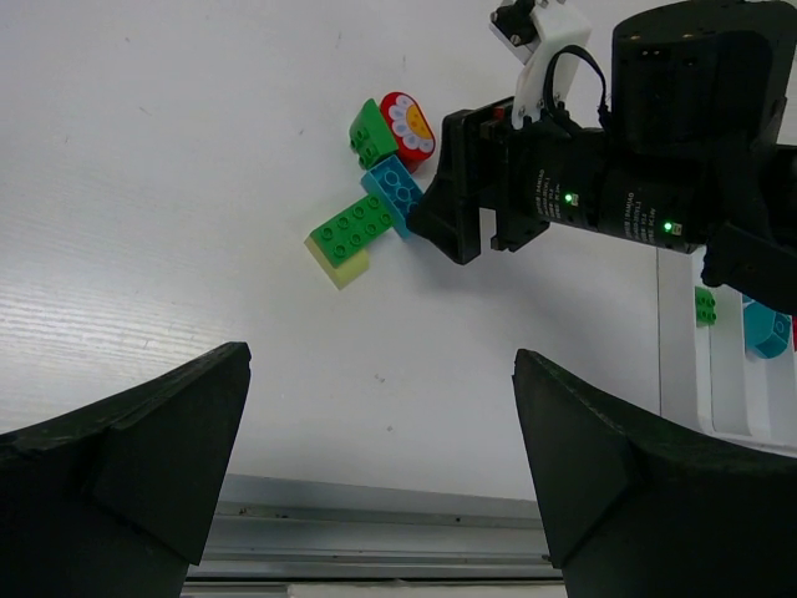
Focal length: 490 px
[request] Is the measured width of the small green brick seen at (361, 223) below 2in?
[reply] yes
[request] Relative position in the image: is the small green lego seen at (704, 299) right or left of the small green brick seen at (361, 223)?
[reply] right
